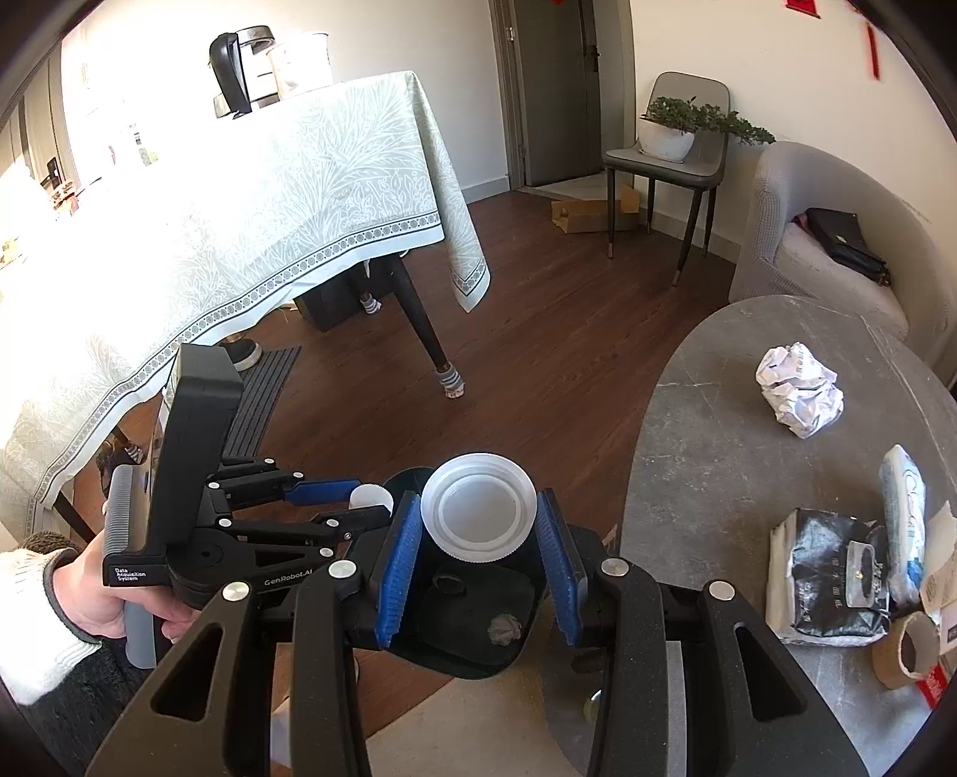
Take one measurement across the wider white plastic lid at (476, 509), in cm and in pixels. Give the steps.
True size ≈ 4.0 cm
Edges: (464, 561), (491, 454)
Size in pixels = √((491 - 464)² + (561 - 454)²) = 110 px
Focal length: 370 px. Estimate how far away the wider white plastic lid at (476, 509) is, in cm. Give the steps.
Depth = focal length × true size / size in pixels = 370 × 4.0 / 110 = 13.5 cm
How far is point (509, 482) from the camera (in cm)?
12.9
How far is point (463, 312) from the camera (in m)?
1.155
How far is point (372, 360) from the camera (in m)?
1.052
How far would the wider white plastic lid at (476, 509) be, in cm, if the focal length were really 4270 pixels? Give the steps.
Depth = focal length × true size / size in pixels = 4270 × 4.0 / 110 = 155.3 cm
